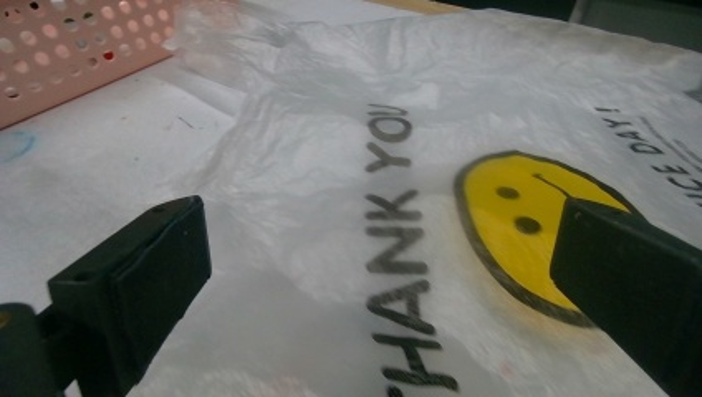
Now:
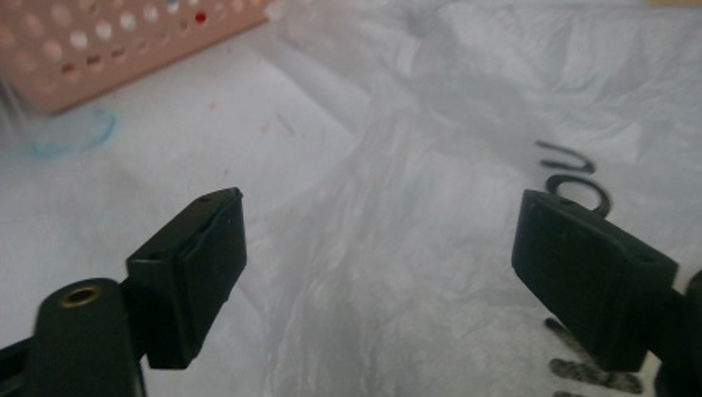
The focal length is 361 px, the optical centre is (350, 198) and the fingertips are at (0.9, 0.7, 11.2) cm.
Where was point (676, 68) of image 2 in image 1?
[457, 50]
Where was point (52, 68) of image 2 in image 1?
out of view
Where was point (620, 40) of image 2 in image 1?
[420, 36]
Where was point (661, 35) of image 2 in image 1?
[444, 30]
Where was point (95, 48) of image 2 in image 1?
[13, 82]
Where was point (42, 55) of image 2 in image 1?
out of view
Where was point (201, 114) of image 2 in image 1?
[113, 125]
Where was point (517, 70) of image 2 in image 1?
[357, 64]
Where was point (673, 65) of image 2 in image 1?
[454, 48]
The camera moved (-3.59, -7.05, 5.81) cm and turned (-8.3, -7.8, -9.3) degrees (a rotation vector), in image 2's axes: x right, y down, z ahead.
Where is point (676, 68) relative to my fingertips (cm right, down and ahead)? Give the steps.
Same point in image 1: (457, 50)
Lens distortion: small
Without the rotation = (457, 50) rotated by (8.3, 7.8, 9.3) degrees = (554, 0)
Shift in x = 554 − 676 = -122 px
Pixels from centre = 554 − 350 = 204 px
Depth = (focal length × move right − pixels from centre × move ahead) / shift = (361 × (-3.59) − 204 × 5.81) / (-122) = (-1295.99 − 1185.24) / (-122) = -2481.23 / (-122) = 20.3 cm
Right of the camera ≈ 18.5 cm
Down from the camera ≈ -7.4 cm
Offset = (right, down, depth) − fingertips = (18.5, -7.4, 20.3) − (0.9, 0.7, 11.2) = (17.6, -8.1, 9.1) cm
Between the fingers? no
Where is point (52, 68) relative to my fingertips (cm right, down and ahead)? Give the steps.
Same point in image 1: out of view, so can't triangulate
Depth ≈ 21.3 cm
Right of the camera ≈ -17.8 cm
Down from the camera ≈ -7.7 cm
Offset = (right, down, depth) − fingertips = (-17.8, -7.7, 21.3) − (0.9, 0.7, 11.2) = (-18.7, -8.4, 10.1) cm
Between the fingers? no
